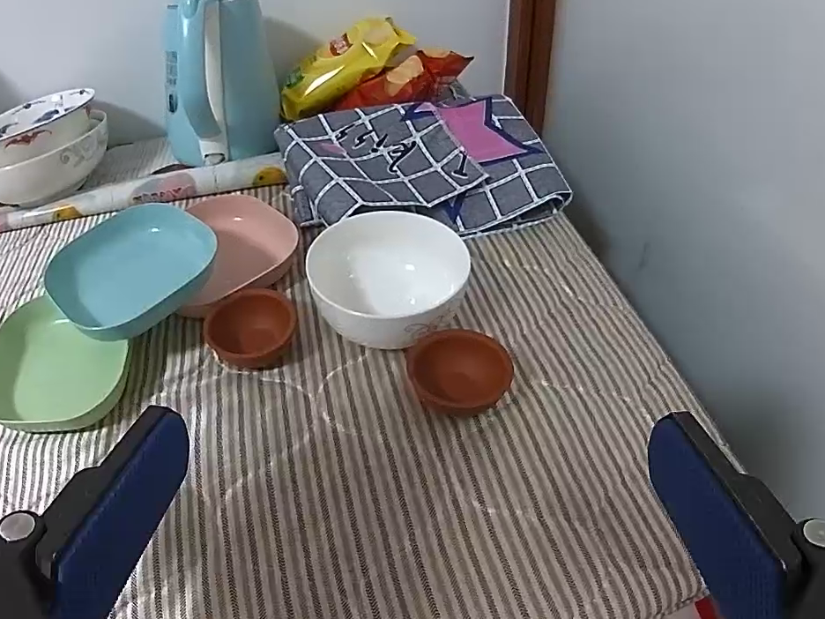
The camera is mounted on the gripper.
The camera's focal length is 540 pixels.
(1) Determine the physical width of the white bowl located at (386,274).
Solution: ~11.8cm
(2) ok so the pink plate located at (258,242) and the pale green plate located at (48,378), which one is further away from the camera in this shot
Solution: The pink plate
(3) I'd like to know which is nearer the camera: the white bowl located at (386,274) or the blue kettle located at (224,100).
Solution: The white bowl
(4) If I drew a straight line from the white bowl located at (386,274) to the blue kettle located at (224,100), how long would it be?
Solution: ~28.5cm
